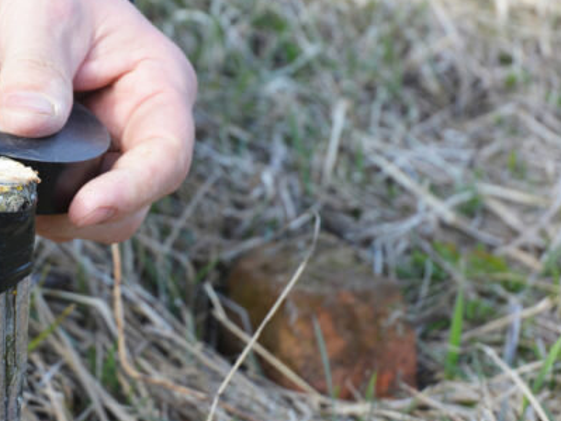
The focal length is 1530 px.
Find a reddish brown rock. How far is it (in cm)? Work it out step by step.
Location: (331, 314)
Opposite edges: (238, 261), (415, 378)
Size in the image = √((415 − 238)² + (378 − 261)²) = 212 px
Real size ≈ 9.9 cm
Distance from the camera = focal length × real size ÷ size in the image = 1530 × 9.9 ÷ 212 = 71.4 cm
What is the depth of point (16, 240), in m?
0.457
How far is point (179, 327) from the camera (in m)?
0.730
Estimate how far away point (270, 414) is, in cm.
67.7
